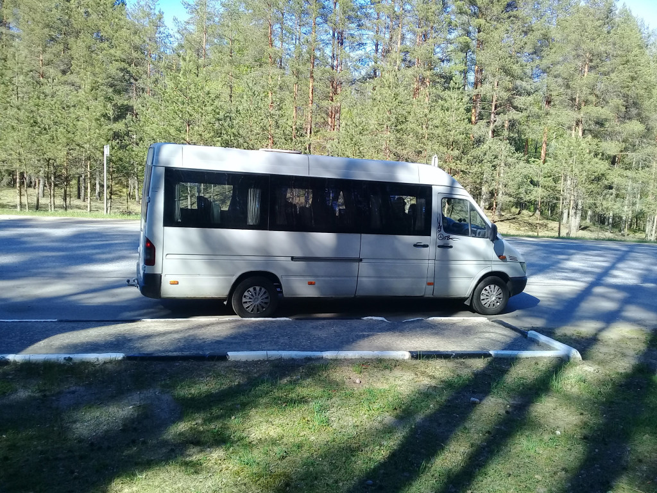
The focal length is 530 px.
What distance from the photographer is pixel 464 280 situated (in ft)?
29.5

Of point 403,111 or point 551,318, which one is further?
point 403,111

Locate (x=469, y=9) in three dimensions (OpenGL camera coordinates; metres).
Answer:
(11.14, 18.75, -42.03)

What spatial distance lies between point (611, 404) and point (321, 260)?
175 inches

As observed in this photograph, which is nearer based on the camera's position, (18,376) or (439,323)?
(18,376)

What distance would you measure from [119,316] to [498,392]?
19.0ft

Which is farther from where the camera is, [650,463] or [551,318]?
[551,318]

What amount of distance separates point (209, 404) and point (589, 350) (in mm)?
4960

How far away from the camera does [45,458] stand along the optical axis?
3.59 meters

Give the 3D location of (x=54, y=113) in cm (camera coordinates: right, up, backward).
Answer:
(-1687, 815, -3269)

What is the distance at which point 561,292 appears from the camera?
11695mm

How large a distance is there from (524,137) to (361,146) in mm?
22944

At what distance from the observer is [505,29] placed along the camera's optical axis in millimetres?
39062

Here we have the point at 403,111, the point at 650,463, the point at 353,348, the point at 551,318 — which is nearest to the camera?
the point at 650,463

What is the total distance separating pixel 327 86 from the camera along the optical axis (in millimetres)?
38500

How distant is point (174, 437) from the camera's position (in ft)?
13.0

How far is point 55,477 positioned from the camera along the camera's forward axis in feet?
11.1

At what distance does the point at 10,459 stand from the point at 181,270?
4.31m

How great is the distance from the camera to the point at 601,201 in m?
42.4

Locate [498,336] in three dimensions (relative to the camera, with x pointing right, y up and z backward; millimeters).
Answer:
(2260, -1192, -7078)

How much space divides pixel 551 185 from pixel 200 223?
1451 inches

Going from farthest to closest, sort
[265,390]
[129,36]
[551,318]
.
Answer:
1. [129,36]
2. [551,318]
3. [265,390]

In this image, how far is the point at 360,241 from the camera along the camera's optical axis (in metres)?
8.38
